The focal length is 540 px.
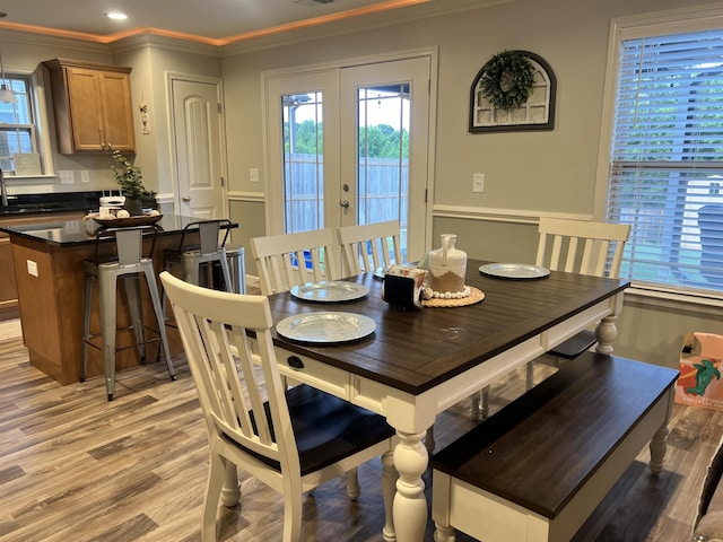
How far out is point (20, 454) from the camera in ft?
8.05

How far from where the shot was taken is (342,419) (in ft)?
5.78

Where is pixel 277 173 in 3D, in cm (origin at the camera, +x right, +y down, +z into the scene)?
(-80, -93, 514)

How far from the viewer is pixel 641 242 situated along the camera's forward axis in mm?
3223

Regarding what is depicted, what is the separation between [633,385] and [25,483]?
250cm

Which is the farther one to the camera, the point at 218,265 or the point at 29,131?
the point at 29,131

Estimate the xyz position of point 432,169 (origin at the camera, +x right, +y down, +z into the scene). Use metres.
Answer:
(0.52, -0.75, 4.00)

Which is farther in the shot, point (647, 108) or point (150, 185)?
point (150, 185)

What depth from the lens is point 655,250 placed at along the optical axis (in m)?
3.18

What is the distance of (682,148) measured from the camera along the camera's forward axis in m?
3.00

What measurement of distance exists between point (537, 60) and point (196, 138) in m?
3.36

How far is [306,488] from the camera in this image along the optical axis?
1.51 meters

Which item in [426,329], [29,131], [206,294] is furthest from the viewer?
[29,131]

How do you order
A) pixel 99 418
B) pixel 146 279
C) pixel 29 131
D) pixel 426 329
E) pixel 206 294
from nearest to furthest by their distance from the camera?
pixel 206 294 → pixel 426 329 → pixel 99 418 → pixel 146 279 → pixel 29 131

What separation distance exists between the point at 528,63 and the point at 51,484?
3.41 meters

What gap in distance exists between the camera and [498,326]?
1735mm

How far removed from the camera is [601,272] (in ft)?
9.10

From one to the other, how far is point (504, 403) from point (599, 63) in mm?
2058

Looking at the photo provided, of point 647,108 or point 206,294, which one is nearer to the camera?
point 206,294

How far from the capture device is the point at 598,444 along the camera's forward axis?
1670 millimetres

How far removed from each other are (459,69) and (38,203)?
4.00m

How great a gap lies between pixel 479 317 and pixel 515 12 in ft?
8.18

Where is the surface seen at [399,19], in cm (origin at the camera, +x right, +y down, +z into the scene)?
(28, -186, 400)
